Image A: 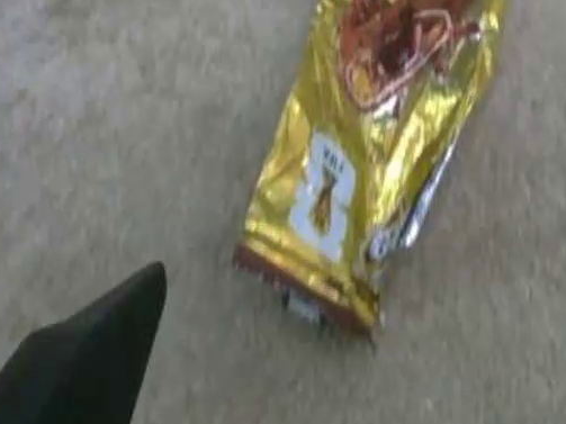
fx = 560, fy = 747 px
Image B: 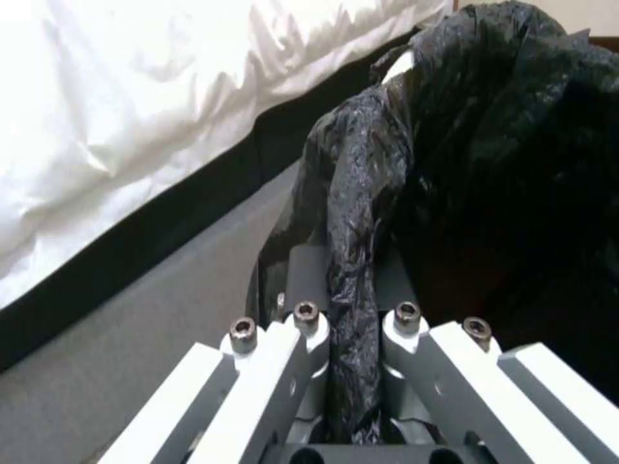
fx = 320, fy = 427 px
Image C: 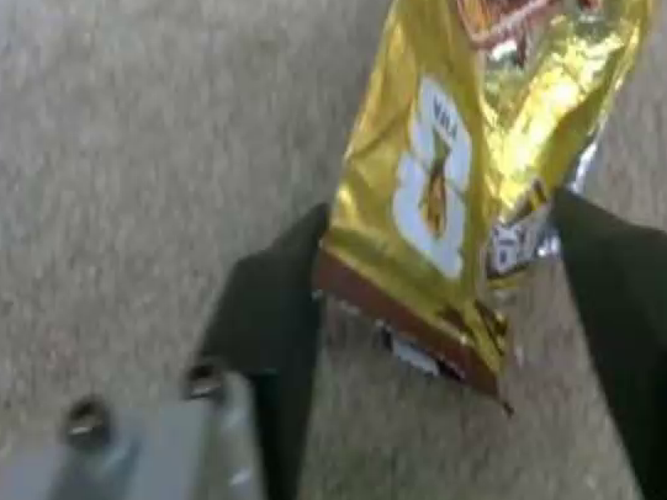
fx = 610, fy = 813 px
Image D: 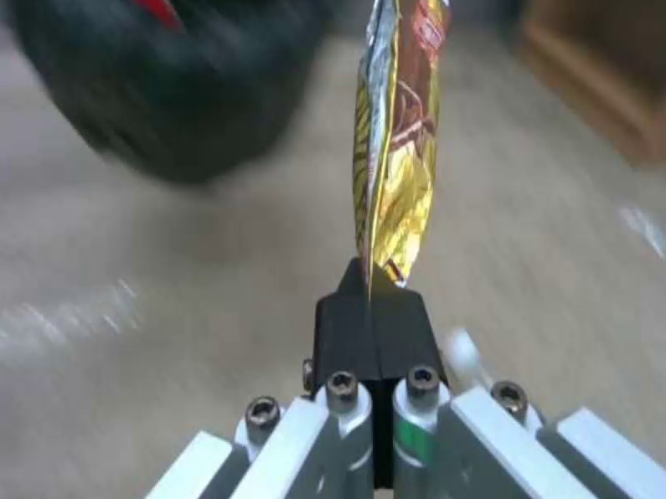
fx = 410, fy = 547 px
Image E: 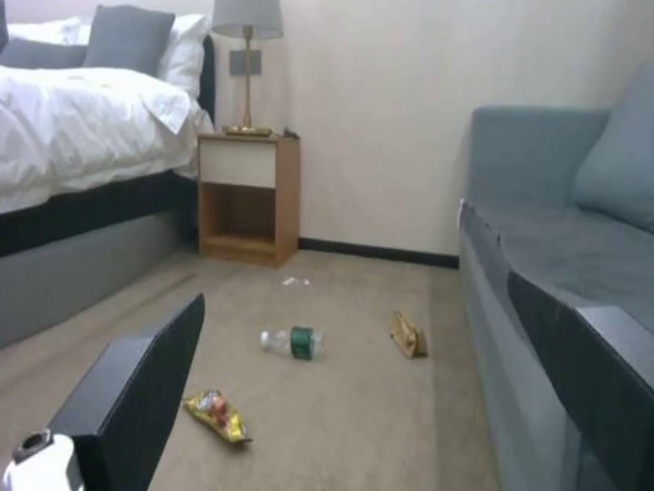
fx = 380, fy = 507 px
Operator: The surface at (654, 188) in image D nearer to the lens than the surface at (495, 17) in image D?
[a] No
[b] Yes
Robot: [b] Yes
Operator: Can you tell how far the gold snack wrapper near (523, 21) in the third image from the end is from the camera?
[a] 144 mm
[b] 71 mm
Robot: [a] 144 mm
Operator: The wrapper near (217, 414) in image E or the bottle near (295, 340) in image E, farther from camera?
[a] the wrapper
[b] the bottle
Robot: [b] the bottle
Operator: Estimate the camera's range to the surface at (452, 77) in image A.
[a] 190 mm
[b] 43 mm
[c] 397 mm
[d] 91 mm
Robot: [a] 190 mm
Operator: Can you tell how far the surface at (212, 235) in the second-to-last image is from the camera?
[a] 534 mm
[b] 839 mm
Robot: [a] 534 mm
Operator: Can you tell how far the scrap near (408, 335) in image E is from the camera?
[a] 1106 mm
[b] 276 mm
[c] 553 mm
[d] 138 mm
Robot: [a] 1106 mm
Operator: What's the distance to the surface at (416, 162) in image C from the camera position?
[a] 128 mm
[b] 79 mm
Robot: [a] 128 mm
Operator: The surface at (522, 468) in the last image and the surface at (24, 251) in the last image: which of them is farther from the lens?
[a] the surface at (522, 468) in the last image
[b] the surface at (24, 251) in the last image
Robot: [b] the surface at (24, 251) in the last image
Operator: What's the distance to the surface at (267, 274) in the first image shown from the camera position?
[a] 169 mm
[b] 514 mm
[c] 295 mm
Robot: [a] 169 mm
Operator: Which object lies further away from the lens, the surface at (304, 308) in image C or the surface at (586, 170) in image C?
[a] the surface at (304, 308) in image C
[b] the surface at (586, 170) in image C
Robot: [b] the surface at (586, 170) in image C
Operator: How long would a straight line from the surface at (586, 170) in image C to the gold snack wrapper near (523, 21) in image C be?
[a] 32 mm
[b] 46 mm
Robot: [a] 32 mm
